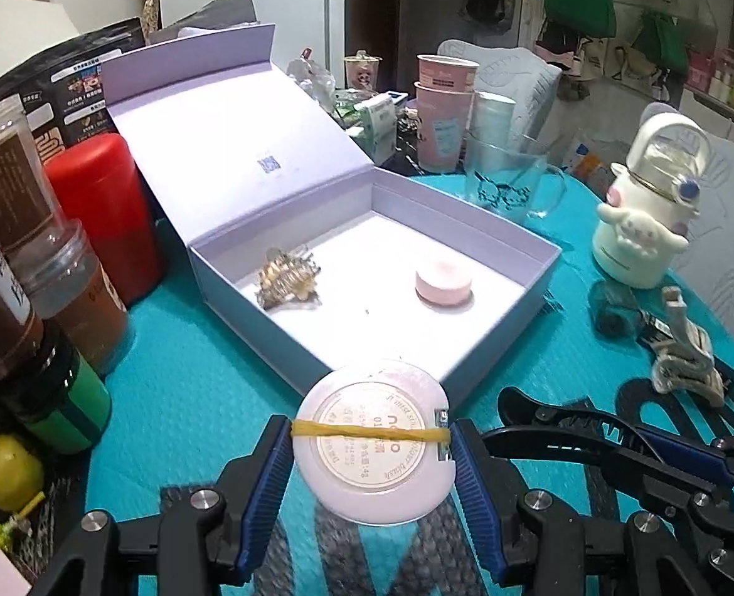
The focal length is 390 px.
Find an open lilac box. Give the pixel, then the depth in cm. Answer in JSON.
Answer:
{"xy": [495, 340], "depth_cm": 24.5}

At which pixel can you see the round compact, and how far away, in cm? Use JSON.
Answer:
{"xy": [377, 450], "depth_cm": 10.9}

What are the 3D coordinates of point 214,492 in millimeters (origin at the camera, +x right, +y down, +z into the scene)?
(-35, 44, 76)

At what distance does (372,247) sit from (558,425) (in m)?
0.273

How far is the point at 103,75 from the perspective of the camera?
0.281 m

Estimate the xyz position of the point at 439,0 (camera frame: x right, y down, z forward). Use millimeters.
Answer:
(571, -2397, 2369)

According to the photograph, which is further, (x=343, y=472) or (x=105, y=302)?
(x=105, y=302)

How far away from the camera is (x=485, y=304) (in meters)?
0.324

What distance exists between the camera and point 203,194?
311 mm

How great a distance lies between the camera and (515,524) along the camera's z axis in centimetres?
6.7

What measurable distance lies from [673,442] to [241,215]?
1.111 ft

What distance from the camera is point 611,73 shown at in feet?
5.527

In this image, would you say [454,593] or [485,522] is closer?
[485,522]

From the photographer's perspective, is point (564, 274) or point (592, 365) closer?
point (592, 365)

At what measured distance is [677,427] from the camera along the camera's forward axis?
224 millimetres

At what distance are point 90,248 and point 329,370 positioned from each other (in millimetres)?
212

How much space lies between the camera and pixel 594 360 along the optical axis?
279mm

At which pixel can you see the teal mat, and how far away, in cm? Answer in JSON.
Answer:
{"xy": [169, 340], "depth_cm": 29.0}

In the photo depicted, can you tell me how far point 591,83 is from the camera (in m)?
1.704

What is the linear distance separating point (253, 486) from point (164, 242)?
39.1cm
